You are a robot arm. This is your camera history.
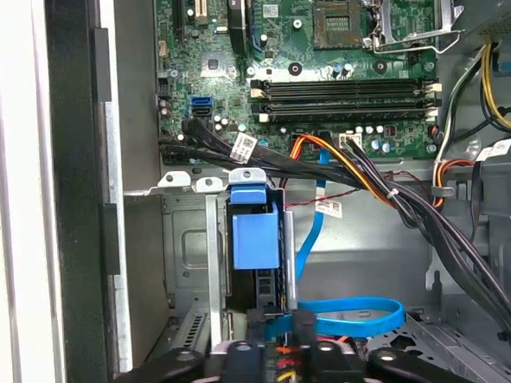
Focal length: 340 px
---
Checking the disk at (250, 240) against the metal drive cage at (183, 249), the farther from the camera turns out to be the metal drive cage.
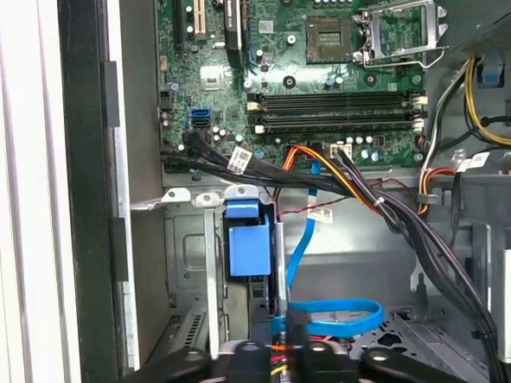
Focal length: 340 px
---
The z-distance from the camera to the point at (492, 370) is 20.6 centimeters.
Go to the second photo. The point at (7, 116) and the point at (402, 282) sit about 42.8 centimeters from each other.
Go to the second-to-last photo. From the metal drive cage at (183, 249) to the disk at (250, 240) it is 17.1 centimeters.
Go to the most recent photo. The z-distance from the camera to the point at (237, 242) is 18.2 centimeters.
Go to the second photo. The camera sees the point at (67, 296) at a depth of 34.4 centimeters.
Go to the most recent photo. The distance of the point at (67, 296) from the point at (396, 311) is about 33.3 centimeters.
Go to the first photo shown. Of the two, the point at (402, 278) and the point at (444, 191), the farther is the point at (402, 278).
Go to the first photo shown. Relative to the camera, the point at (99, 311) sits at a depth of 14.7 centimeters.
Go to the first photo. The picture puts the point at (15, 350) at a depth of 32.6 centimeters.
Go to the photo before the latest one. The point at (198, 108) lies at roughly 29.6 centimeters from the camera.
